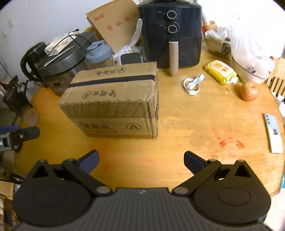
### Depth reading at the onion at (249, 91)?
The onion at (249, 91) has a depth from the camera of 0.334 m.

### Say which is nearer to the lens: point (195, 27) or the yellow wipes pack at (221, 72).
Weighing point (195, 27) against the yellow wipes pack at (221, 72) for camera distance, the nearer is point (195, 27).

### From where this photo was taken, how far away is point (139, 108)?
Seen from the camera, point (139, 108) lies at a depth of 0.244 m.

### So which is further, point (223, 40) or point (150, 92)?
Ranking point (223, 40) and point (150, 92) by depth, the farther comes out as point (223, 40).

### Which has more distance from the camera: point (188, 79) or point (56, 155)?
Of point (56, 155) and point (188, 79), the more distant from the viewpoint is point (188, 79).

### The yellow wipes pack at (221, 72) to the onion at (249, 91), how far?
A straight line from the yellow wipes pack at (221, 72) to the onion at (249, 91) would be 0.136 m long.

